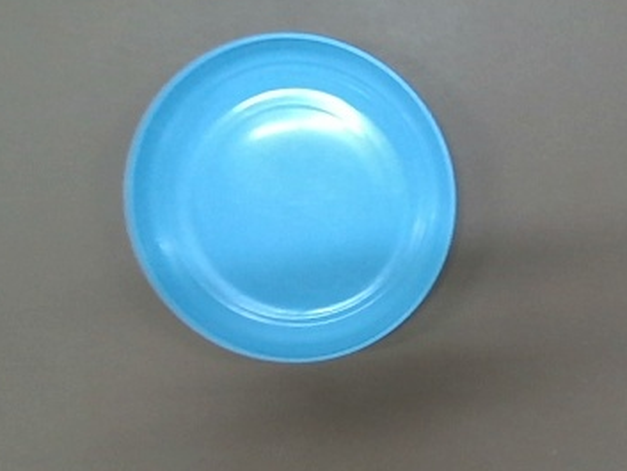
1. I need the width of the blue plate. Use centimetres. Answer in a sentence.
The real-world width of the blue plate is close to 19.8 cm.
